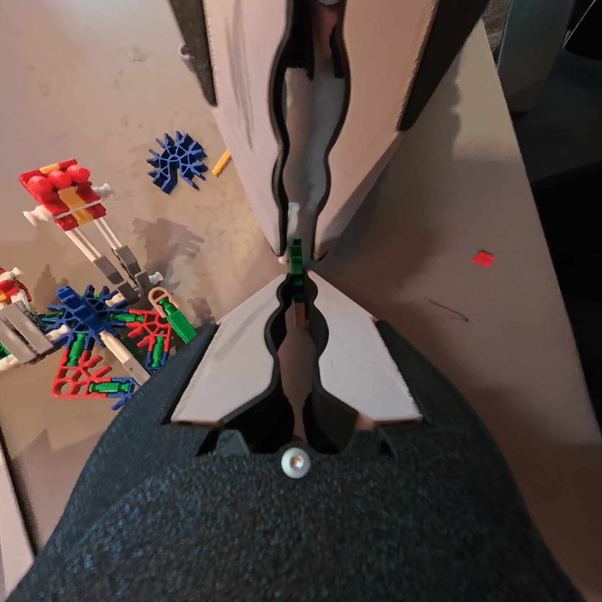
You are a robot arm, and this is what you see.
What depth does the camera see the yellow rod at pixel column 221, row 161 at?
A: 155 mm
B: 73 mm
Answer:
A
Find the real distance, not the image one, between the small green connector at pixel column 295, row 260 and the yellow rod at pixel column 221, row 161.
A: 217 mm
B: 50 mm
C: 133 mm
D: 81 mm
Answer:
D
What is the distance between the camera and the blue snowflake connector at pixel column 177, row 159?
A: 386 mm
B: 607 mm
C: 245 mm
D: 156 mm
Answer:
D
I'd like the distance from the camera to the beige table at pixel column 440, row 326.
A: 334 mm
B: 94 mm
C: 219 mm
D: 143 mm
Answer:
D
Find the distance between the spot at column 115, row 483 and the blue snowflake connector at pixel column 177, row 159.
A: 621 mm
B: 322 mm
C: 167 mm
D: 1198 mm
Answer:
C
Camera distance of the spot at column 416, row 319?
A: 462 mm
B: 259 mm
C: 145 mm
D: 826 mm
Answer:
C
